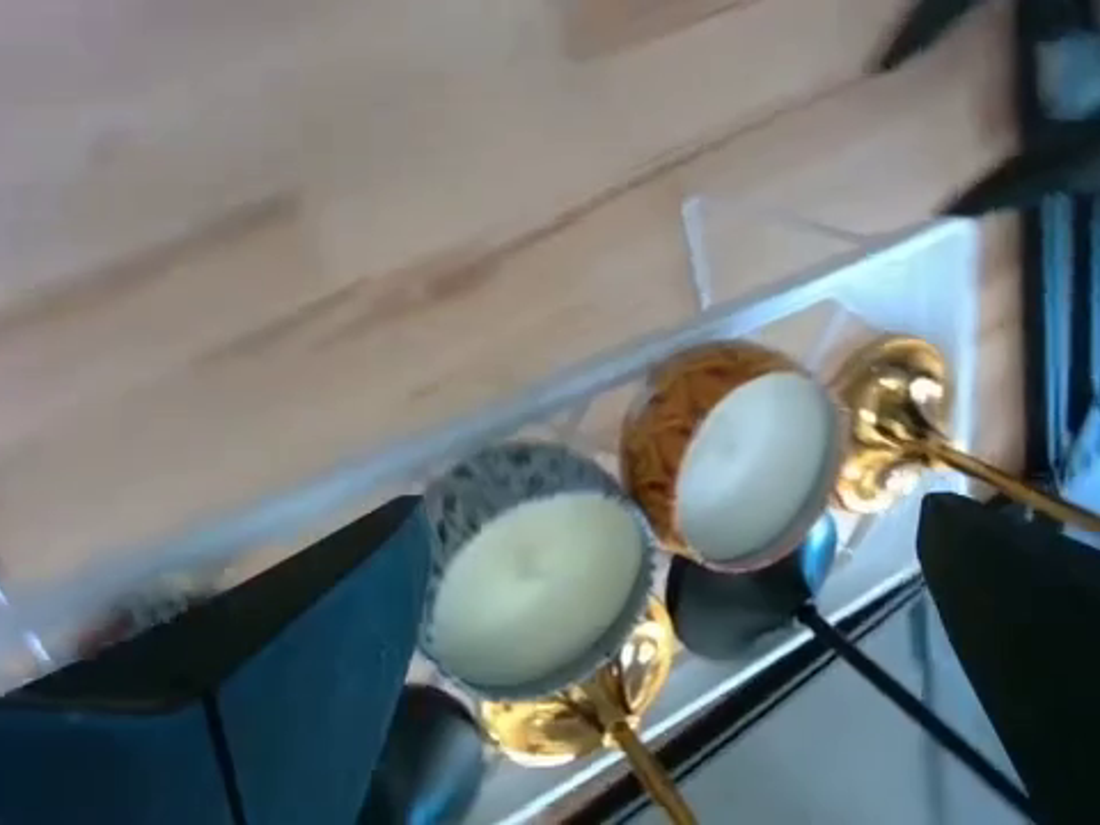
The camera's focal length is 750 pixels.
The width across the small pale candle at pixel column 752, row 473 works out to 5.6 centimetres.
